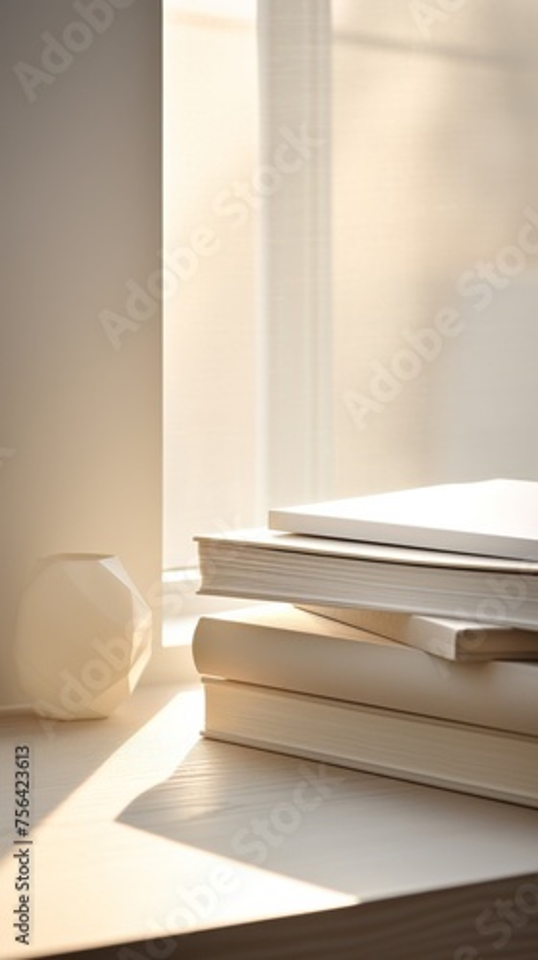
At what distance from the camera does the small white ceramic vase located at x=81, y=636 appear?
Its depth is about 156.1 cm.
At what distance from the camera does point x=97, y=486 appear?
Its depth is about 167.3 cm.
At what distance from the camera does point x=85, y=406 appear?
Its depth is about 166.0 cm.
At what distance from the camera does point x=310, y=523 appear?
Its depth is about 152.8 cm.
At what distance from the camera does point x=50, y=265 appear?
Its depth is about 163.4 cm.
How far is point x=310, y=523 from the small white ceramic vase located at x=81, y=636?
Best guess: 17.1 cm.
